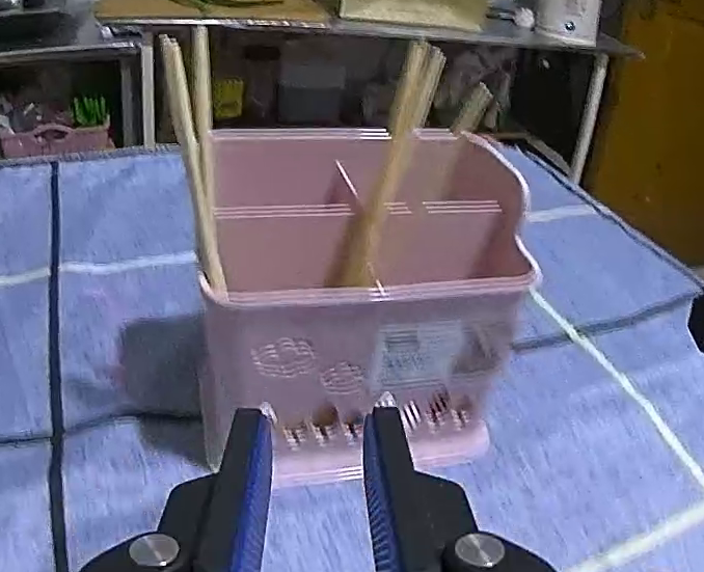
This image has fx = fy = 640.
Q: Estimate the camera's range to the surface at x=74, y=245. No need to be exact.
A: about 44cm
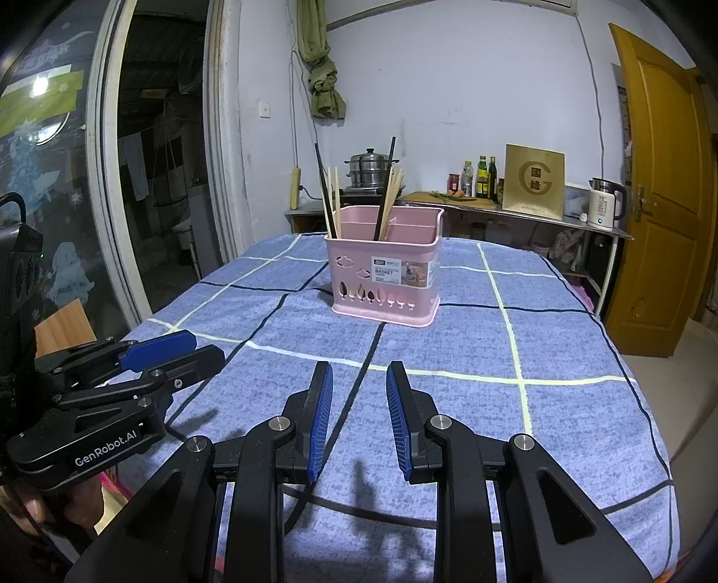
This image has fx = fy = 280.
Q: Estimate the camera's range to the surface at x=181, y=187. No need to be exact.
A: about 244cm
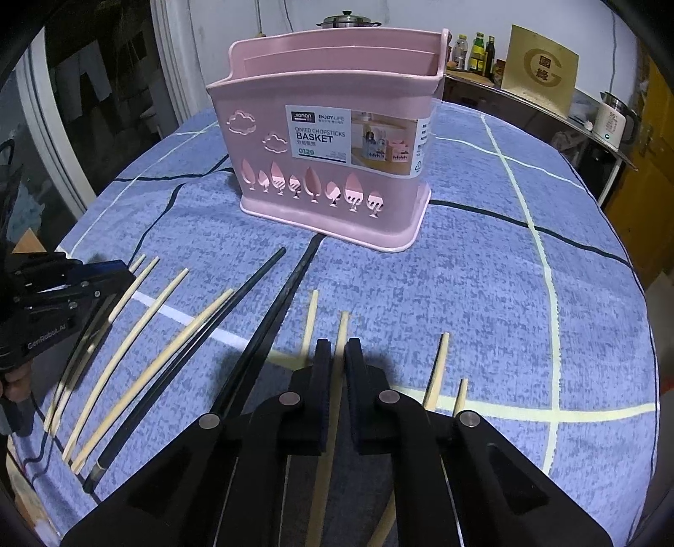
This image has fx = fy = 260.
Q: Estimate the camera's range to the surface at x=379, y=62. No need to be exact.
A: about 11cm
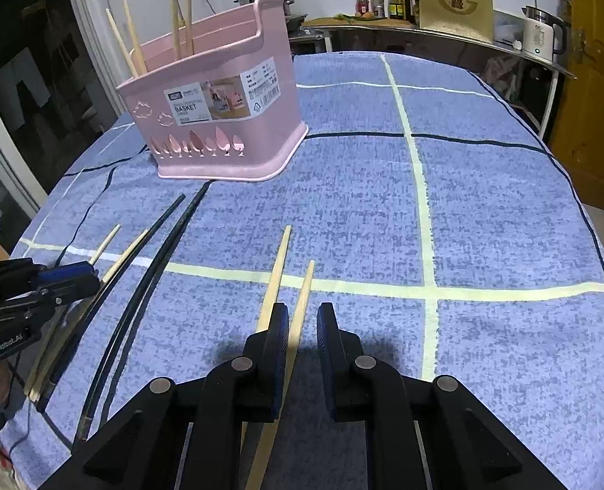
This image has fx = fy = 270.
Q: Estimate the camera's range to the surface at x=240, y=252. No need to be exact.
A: about 16cm
